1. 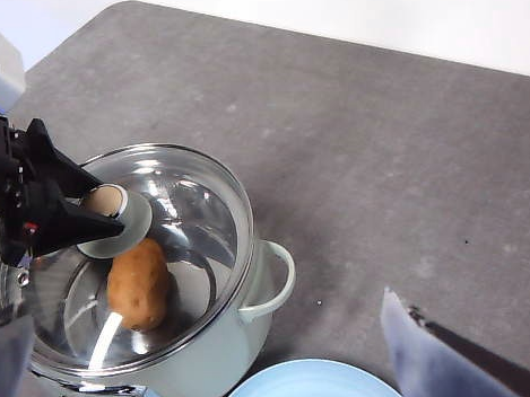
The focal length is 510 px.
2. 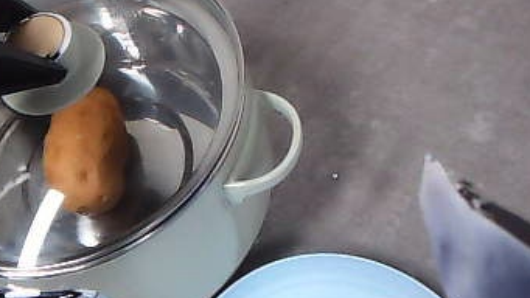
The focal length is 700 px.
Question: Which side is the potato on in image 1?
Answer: left

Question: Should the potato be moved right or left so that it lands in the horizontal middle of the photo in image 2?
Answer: right

